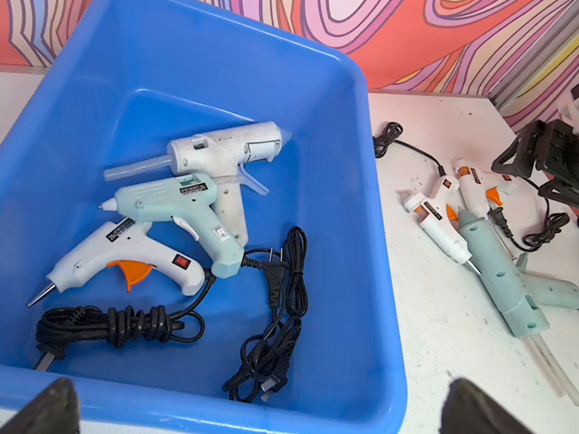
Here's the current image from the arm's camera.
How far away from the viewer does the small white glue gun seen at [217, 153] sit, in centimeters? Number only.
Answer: 43.6
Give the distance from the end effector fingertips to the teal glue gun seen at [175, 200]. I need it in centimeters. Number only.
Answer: 28.9
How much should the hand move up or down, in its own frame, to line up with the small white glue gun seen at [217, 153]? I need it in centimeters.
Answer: 7.7 down
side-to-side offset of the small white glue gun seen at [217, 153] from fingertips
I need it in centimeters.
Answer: 4.8 to the left
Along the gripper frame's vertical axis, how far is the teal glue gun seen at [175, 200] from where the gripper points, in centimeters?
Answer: 9.1 down
